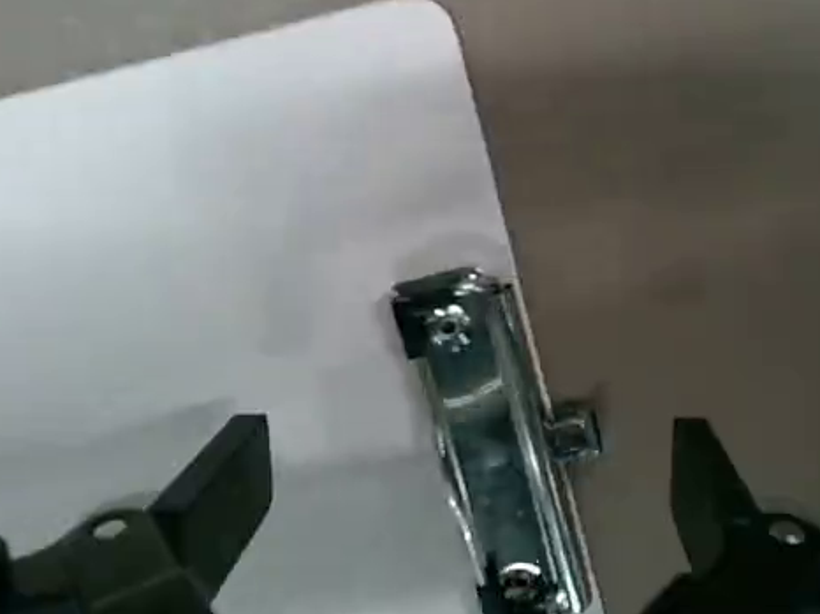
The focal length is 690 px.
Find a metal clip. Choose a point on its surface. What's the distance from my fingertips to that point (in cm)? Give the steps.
Where the fingertips would meet: at (475, 428), depth: about 15.6 cm
Metal clip: at (505, 447), depth: about 16.7 cm
Ahead = object depth - fingertip depth = 16.7 - 15.6 = 1.1 cm
Right of the fingertips: about 0.7 cm
Down from the fingertips: about 0.9 cm
Total distance = sqrt(ahead^2 + right^2 + down^2) = sqrt(1.1^2 + 0.7^2 + 0.9^2) = 1.6 cm
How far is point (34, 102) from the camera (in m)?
0.150
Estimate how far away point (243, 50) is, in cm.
15.0
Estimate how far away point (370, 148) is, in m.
0.156
